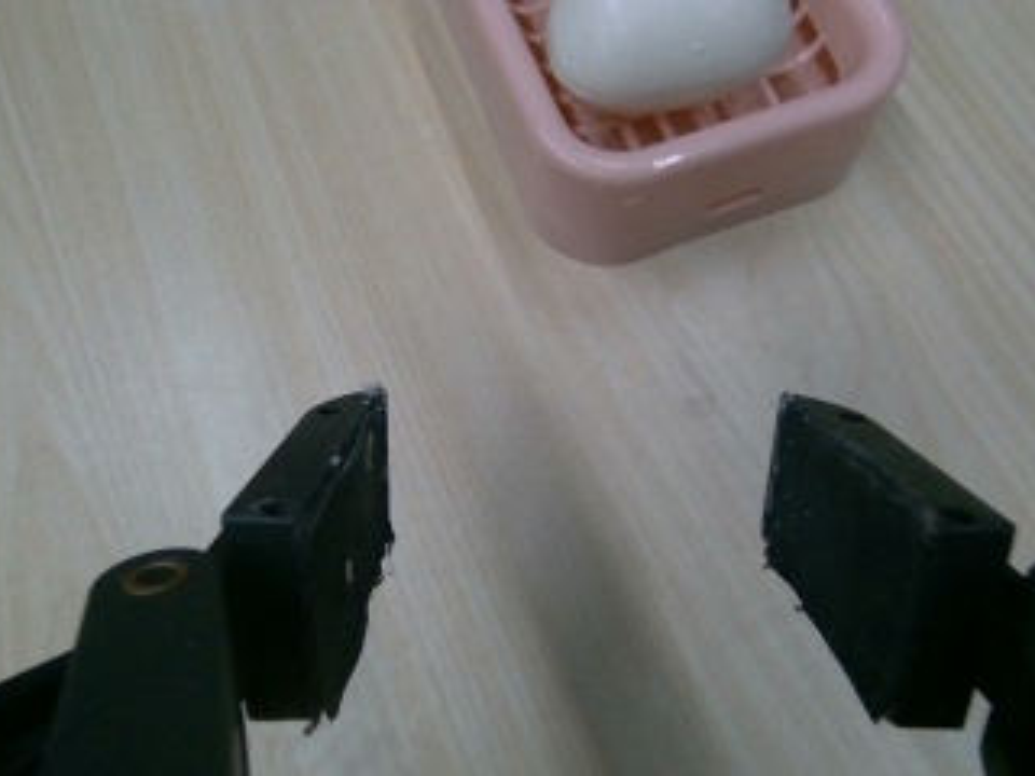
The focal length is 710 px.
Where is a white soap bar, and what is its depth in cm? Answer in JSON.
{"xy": [645, 56], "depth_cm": 14.1}
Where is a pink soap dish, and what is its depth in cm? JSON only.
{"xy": [632, 185], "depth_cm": 14.5}
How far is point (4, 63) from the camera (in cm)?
20.2
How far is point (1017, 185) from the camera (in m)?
0.175
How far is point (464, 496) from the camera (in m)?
0.156
